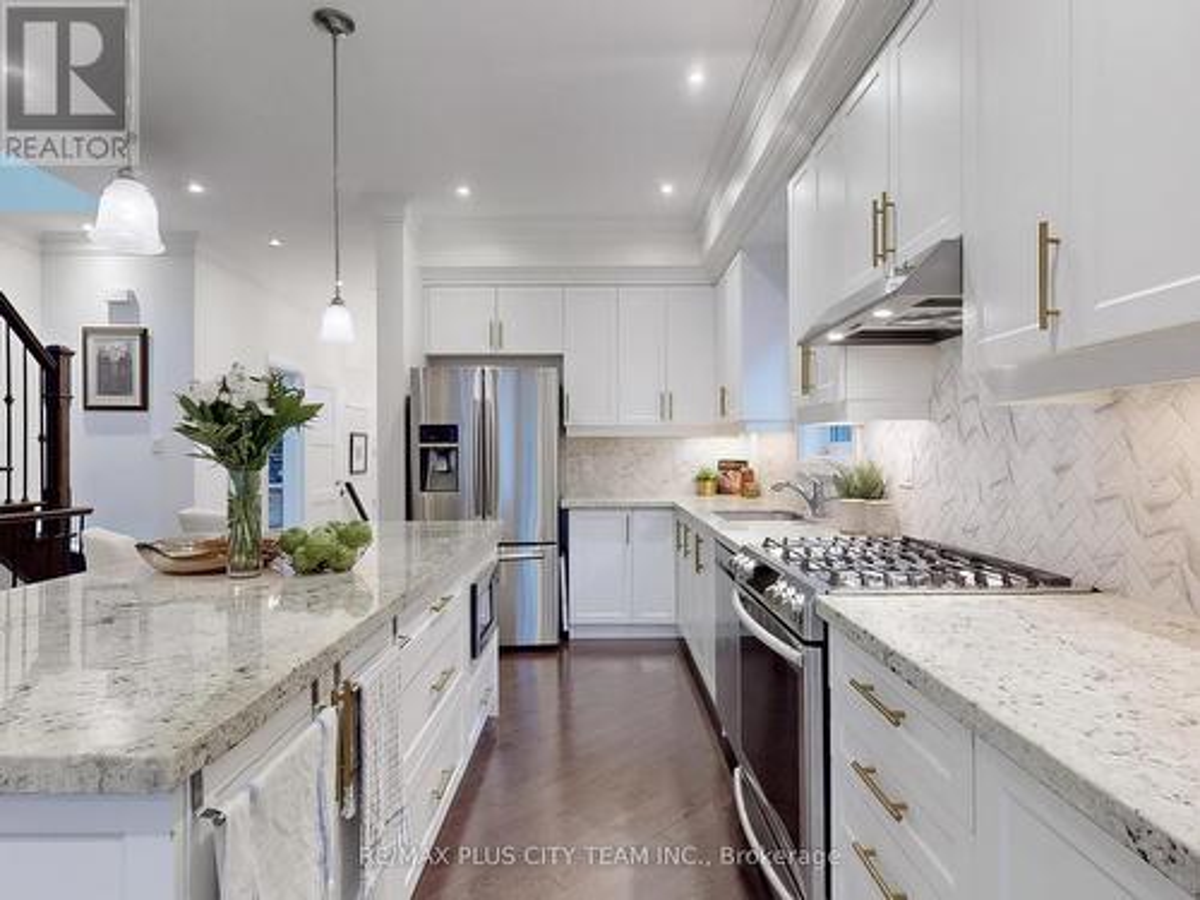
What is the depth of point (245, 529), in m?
1.681
